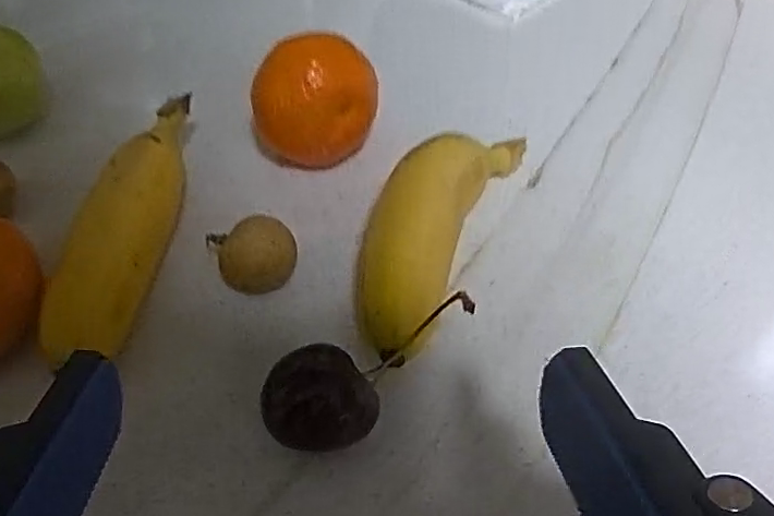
- the dark cherry width estimate: 3cm
- viewer distance to the dark cherry: 15cm
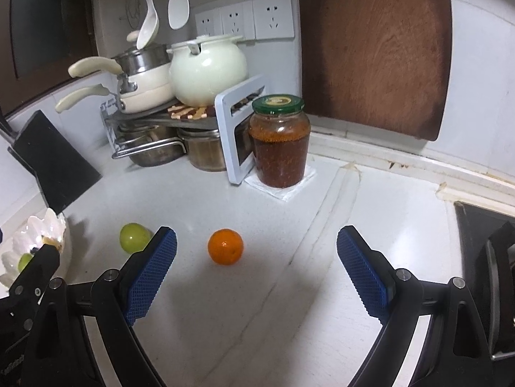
- the orange width estimate: 5cm
- viewer distance to the orange: 25cm
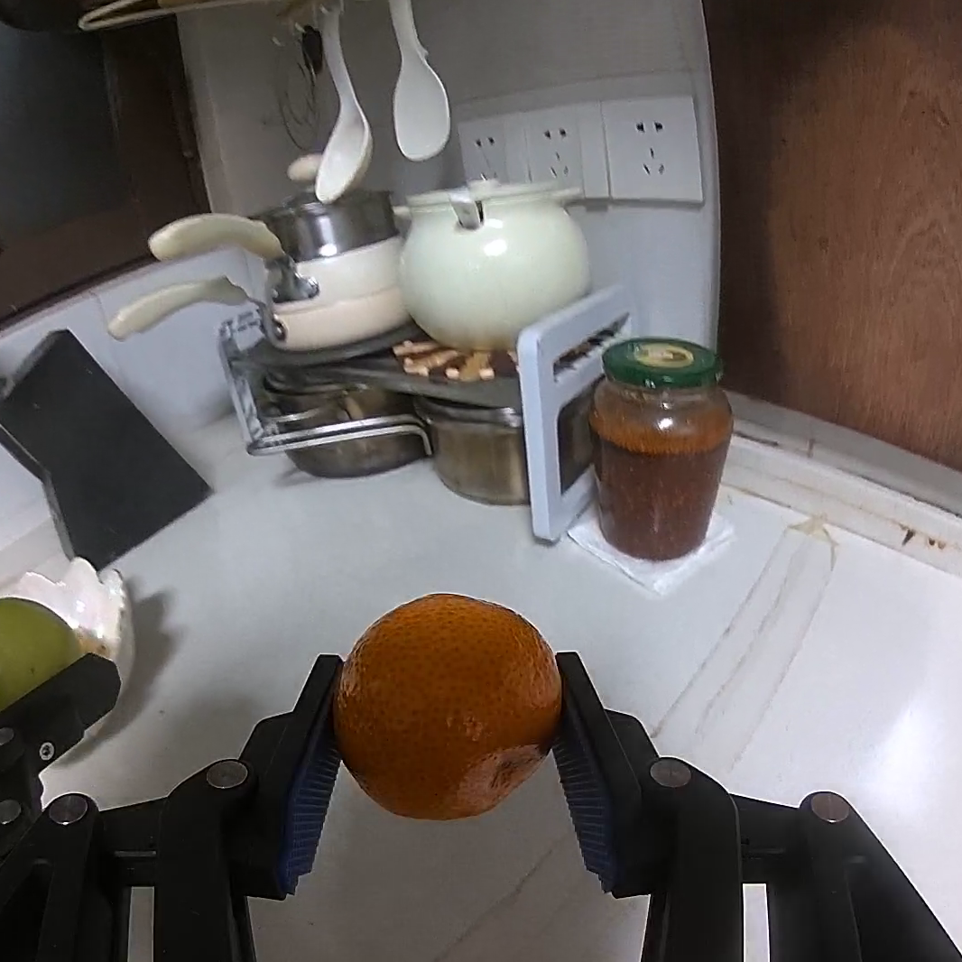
- the round orange width estimate: 4cm
- viewer distance to the round orange: 9cm
